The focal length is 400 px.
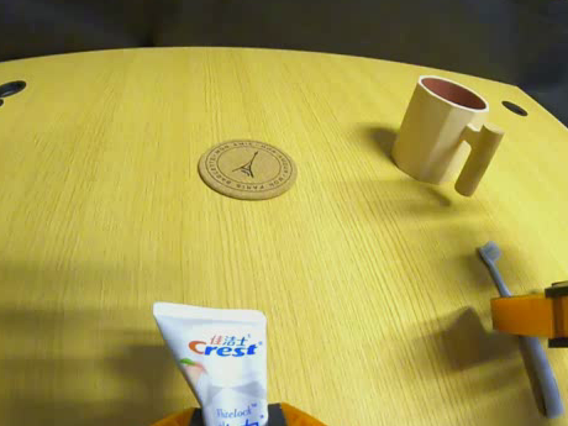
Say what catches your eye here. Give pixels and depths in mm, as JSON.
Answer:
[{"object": "round coaster", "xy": [247, 167], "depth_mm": 371}, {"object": "white toothpaste tube", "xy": [225, 392], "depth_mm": 121}, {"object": "toothbrush", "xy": [543, 383], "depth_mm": 235}, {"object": "wooden table", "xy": [9, 305], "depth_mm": 222}, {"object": "cup", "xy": [442, 131], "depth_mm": 351}]

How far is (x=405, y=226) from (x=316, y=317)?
14.2 cm

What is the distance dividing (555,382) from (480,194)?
9.92 inches

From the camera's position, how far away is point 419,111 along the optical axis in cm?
36.0

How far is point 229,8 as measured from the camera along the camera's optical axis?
51.4cm

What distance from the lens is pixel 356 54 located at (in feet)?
2.037

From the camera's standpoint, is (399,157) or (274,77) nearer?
(399,157)

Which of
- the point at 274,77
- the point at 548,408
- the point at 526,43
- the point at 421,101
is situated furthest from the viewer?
the point at 526,43

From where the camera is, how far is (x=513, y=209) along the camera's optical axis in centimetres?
41.1

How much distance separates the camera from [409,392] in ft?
0.756

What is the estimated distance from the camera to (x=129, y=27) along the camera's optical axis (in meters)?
0.505

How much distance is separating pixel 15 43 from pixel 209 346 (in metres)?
0.619

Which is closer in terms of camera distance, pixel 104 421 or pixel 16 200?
pixel 104 421

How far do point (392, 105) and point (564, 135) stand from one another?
0.415 meters

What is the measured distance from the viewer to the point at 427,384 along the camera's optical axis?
9.28 inches

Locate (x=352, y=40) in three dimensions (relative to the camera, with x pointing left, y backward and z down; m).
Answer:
(-0.119, -0.591, -0.323)

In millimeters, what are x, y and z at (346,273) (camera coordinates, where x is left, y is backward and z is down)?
(-49, -299, 52)

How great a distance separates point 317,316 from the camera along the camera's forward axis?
26.5cm
